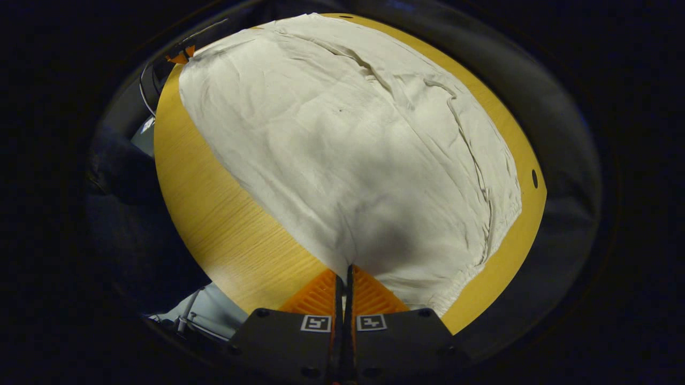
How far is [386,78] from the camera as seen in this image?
0.160 meters

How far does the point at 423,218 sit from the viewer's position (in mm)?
153

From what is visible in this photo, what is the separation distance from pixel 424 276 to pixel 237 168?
0.709ft

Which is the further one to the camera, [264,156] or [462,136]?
[462,136]

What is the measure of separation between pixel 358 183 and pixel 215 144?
0.501 ft

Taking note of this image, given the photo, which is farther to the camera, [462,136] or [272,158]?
[462,136]

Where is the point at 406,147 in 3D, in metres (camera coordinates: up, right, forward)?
(0.057, 0.064, 0.160)

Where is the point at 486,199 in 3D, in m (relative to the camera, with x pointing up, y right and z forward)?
(-0.004, 0.185, 0.166)

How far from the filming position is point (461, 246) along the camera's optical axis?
156 mm

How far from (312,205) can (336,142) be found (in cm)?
6.7

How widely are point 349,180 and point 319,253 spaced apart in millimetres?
74

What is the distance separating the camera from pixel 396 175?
155 millimetres

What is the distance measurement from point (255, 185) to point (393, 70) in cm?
24.7

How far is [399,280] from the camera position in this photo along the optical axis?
13.9cm

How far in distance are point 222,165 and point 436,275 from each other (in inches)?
9.84

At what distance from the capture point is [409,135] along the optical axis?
163 millimetres

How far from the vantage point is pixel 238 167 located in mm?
134

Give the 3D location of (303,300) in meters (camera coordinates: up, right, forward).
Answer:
(-0.073, -0.025, 0.087)

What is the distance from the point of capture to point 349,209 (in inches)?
5.64

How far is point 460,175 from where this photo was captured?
0.551ft
